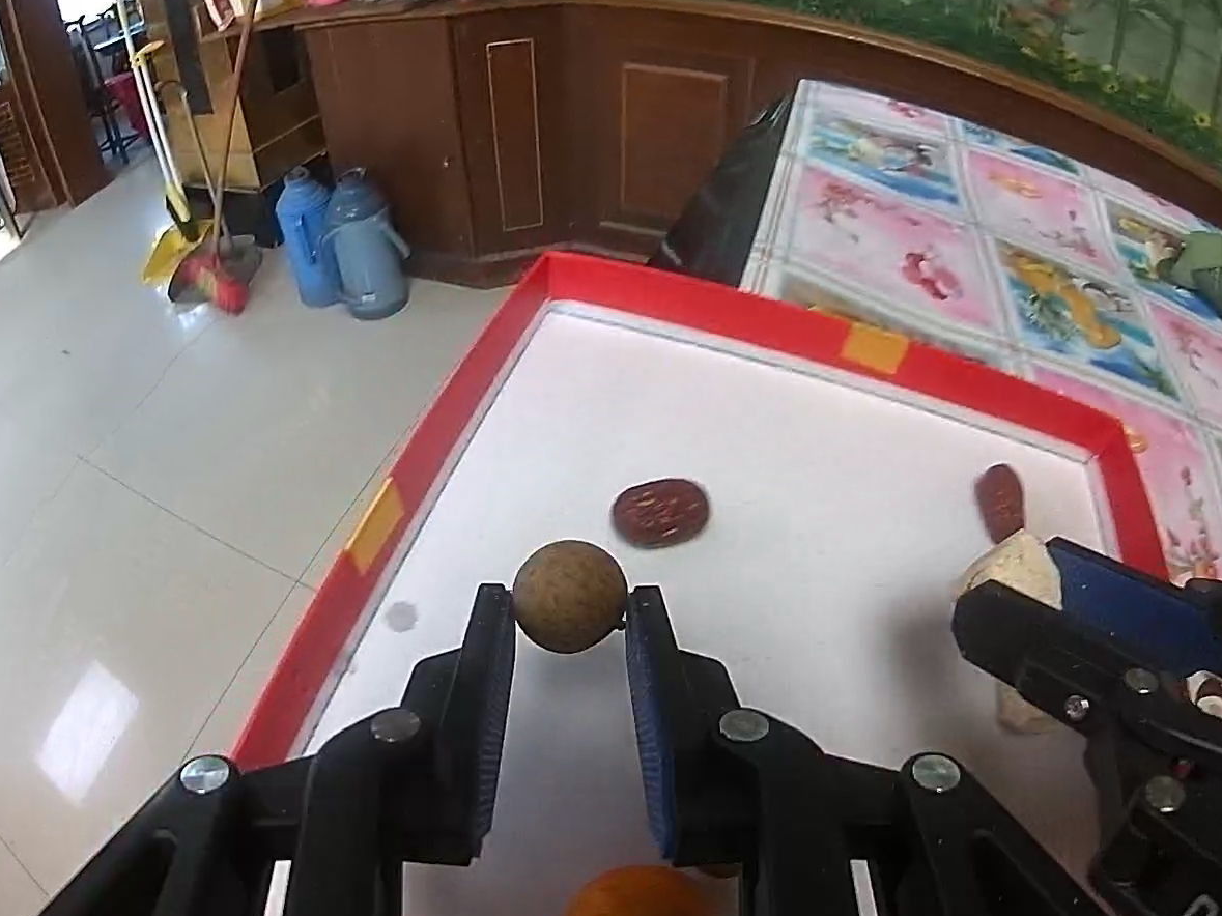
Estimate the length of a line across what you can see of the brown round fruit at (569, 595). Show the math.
Actual size ~ 2.0 cm
Opposite edges: (538, 549), (599, 640)
Size in pixels = sqrt((599 - 538)**2 + (640 - 549)**2) = 110 px
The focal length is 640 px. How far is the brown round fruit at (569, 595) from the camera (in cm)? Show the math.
Depth = focal length * actual size / size in pixels = 640 * 2.0 / 110 = 11.6 cm
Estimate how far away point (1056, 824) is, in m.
0.123
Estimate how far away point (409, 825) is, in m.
0.067
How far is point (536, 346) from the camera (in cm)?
24.8
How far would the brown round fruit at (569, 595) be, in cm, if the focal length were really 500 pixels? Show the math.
Depth = focal length * actual size / size in pixels = 500 * 2.0 / 110 = 9.1 cm
